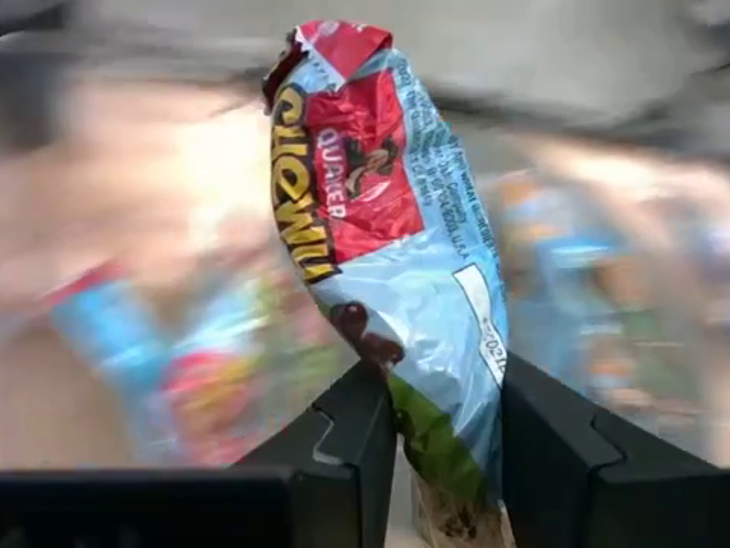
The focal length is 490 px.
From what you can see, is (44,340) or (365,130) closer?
(365,130)

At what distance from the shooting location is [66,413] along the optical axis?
0.794 feet

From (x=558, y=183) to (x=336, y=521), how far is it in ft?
1.606

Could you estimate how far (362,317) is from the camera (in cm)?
8.3

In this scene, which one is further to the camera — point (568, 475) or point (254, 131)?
point (254, 131)

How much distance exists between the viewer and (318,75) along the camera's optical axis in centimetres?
8.8

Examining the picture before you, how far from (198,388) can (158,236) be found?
3.98 inches

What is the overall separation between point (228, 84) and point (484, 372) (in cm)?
37.8

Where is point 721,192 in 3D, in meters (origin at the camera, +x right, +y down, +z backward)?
(0.462, -0.106, -0.606)

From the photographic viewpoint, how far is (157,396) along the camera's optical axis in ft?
0.849

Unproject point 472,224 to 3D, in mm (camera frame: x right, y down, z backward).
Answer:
(20, -9, -93)

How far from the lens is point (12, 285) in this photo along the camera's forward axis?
26.7 cm

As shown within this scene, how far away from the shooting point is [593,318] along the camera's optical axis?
396 millimetres

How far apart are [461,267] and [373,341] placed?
0.86 inches

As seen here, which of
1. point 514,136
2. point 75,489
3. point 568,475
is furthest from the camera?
point 514,136

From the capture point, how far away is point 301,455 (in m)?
0.060

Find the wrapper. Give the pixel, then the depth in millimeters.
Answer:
[422, 434], 82 millimeters

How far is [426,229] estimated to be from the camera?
9.0cm
